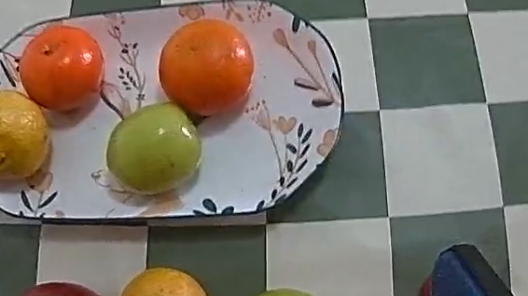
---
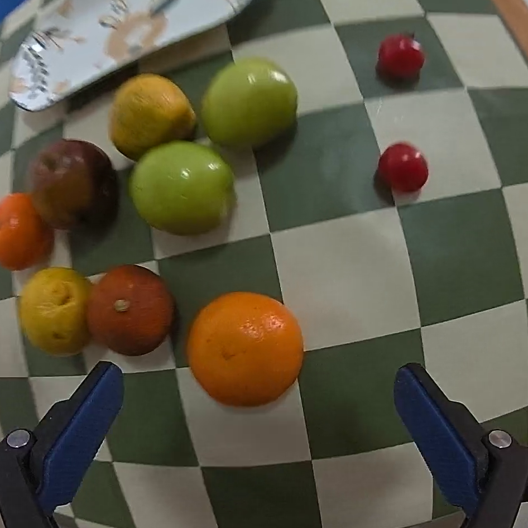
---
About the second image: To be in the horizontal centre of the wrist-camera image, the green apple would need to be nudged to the right.
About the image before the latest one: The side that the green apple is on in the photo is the left.
